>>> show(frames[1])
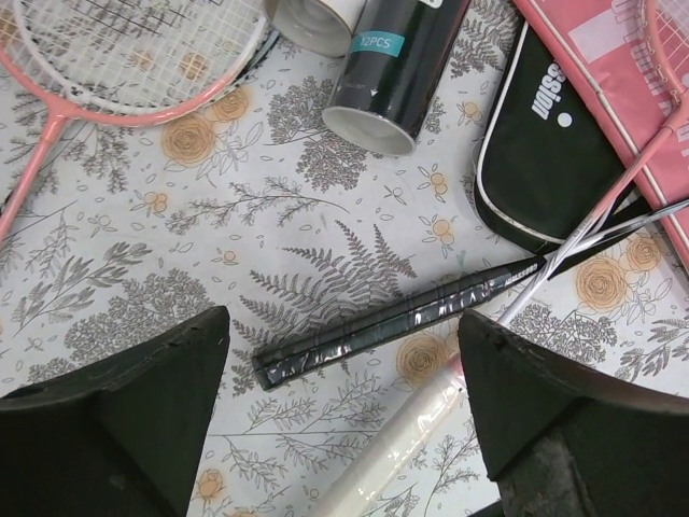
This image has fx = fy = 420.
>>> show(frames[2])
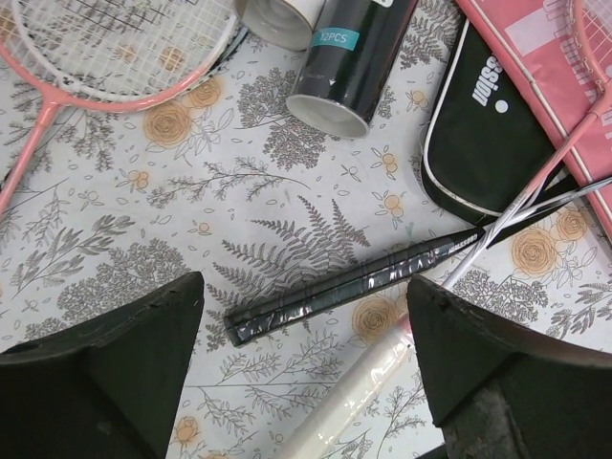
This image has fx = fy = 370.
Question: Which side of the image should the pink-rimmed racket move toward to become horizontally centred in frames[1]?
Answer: Right

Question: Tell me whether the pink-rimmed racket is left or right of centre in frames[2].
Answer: Left

